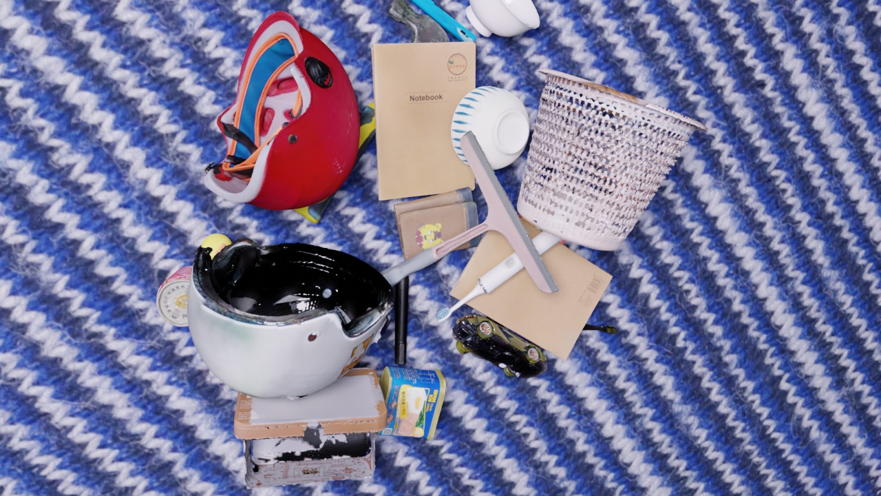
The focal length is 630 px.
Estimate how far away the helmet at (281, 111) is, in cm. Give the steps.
Edge pixels: (281, 11), (281, 210)
Actual span parallel to the image plane ~ 24.6 cm
Span in pixels = 210 - 11 = 199 px
Distance from the camera = focal length * actual span / span in pixels = 630 * 24.6 / 199 = 77.9 cm
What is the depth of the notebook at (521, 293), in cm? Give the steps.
Edge pixels: (474, 251), (589, 317)
Actual span parallel to the image plane ~ 19.6 cm
Span in pixels = sqrt((589 - 474)**2 + (317 - 251)**2) = 133 px
Distance from the camera = focal length * actual span / span in pixels = 630 * 19.6 / 133 = 92.8 cm
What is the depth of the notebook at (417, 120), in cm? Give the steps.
Edge pixels: (423, 43), (426, 195)
Actual span parallel to the image plane ~ 21.0 cm
Span in pixels = sqrt((426 - 423)**2 + (195 - 43)**2) = 152 px
Distance from the camera = focal length * actual span / span in pixels = 630 * 21.0 / 152 = 87.0 cm
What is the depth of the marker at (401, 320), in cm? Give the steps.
Edge pixels: (402, 279), (399, 365)
Actual span parallel to the image plane ~ 12.5 cm
Span in pixels = sqrt((402 - 399)**2 + (365 - 279)**2) = 86 px
Distance from the camera = focal length * actual span / span in pixels = 630 * 12.5 / 86 = 91.6 cm
